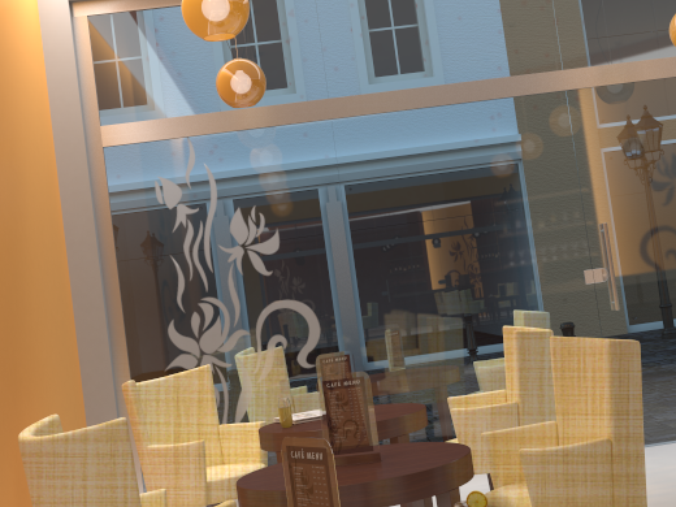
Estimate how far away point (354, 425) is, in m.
4.263
